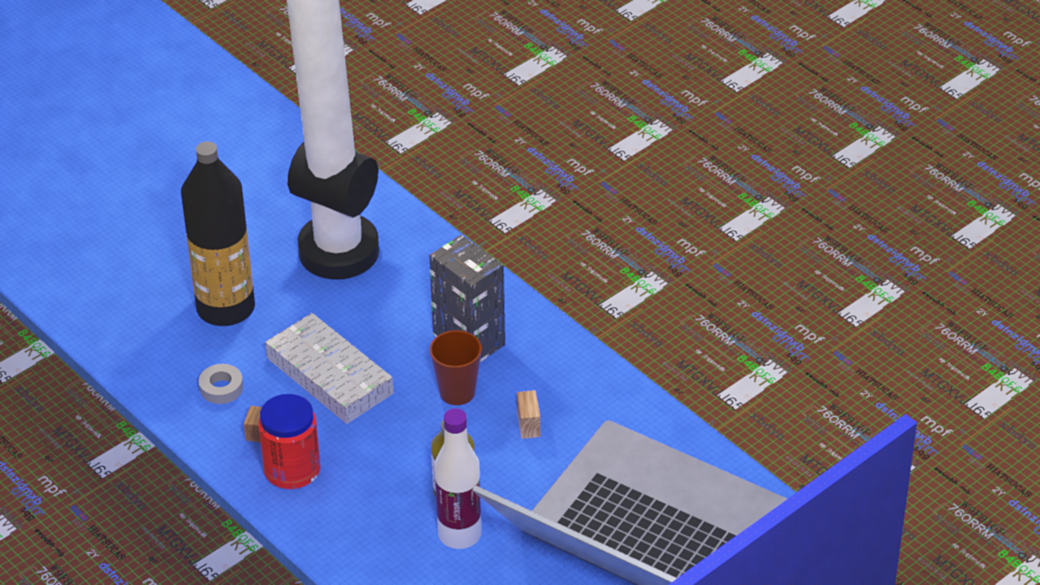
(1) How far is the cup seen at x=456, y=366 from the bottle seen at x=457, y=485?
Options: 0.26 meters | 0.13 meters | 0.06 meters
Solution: 0.26 meters
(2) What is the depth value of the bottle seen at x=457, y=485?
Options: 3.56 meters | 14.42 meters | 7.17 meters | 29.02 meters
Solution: 3.56 meters
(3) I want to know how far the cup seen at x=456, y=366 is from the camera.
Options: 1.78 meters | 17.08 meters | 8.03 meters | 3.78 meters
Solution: 3.78 meters
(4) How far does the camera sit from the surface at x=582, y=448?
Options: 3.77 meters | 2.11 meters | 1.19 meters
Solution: 3.77 meters
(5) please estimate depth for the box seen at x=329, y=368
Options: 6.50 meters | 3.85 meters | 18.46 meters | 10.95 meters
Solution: 3.85 meters
